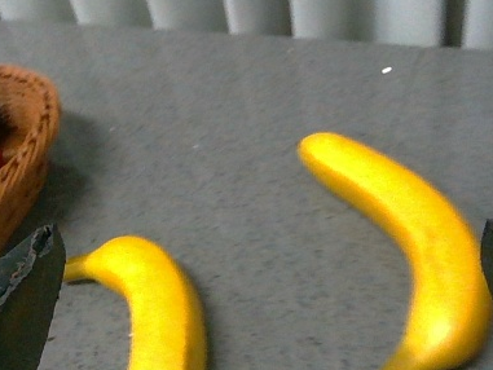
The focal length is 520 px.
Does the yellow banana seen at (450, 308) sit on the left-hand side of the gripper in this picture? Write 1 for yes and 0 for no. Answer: 0
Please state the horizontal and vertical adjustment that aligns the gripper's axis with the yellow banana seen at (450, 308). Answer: Right by 10.6 centimetres and down by 13.3 centimetres.
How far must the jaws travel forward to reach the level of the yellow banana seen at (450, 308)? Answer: 9.3 centimetres.
